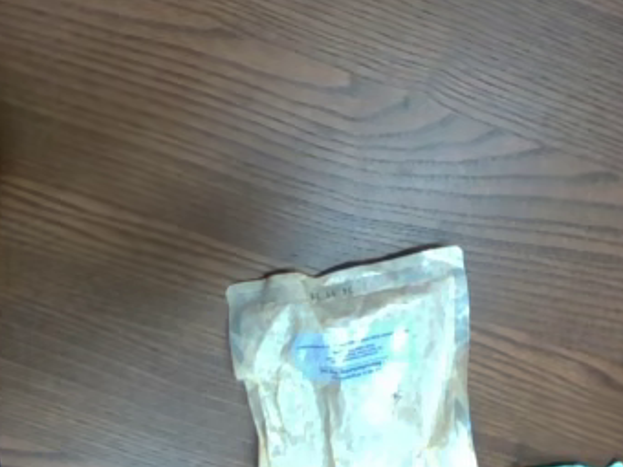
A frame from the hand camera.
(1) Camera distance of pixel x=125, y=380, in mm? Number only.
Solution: 373
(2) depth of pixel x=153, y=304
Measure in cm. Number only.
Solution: 37.0
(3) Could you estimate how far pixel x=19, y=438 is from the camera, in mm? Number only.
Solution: 371
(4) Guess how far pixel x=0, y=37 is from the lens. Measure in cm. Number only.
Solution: 34.7
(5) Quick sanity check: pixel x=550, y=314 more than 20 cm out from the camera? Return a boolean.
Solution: True
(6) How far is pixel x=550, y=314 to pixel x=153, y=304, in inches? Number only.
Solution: 10.2
